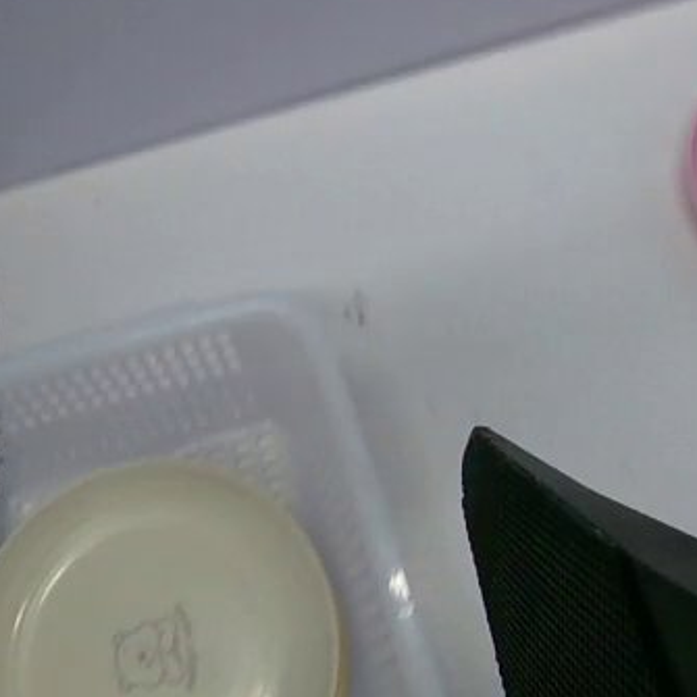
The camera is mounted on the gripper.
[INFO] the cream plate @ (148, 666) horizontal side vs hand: left
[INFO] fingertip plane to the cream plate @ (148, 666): 5.7 centimetres
